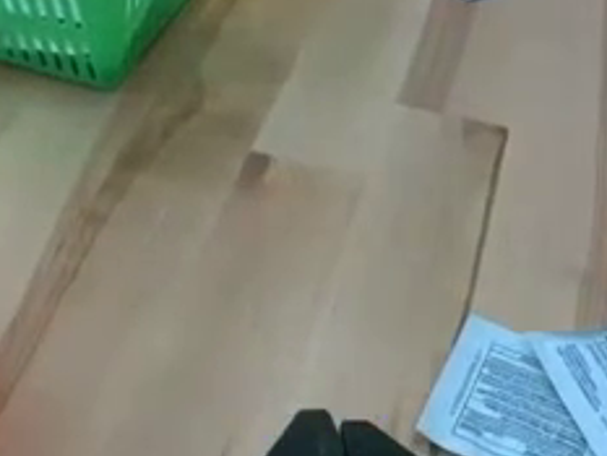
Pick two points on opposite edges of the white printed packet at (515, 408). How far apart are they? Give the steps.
Physical size ~ 4.3 cm
Edges: (442, 373), (585, 442)
Apparent size = sqrt((585 - 442)**2 + (442 - 373)**2) = 159 px
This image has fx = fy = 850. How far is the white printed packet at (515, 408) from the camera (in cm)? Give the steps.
Depth = focal length * physical size / apparent size = 850 * 4.3 / 159 = 23.0 cm
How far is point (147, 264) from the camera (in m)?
0.27
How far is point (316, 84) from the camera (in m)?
0.33
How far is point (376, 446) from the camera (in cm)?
9.6
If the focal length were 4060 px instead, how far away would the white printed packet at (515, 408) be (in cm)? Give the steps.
Depth = focal length * physical size / apparent size = 4060 * 4.3 / 159 = 109.8 cm
